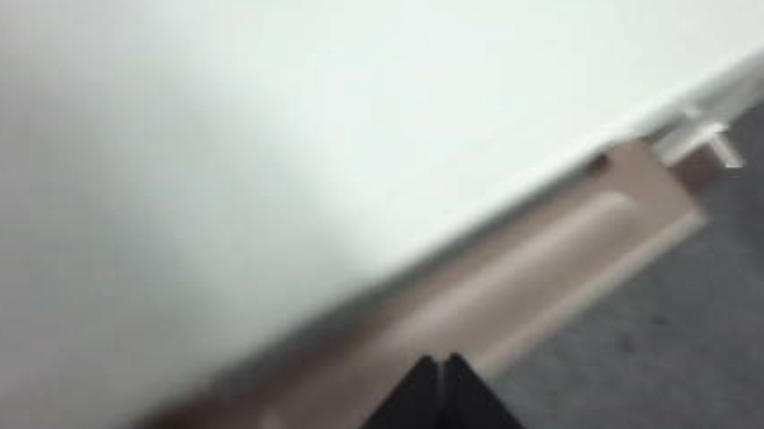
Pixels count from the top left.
Distance from the claw tips to the handle at pixel (x=447, y=324) is estimated at 4.5 centimeters.
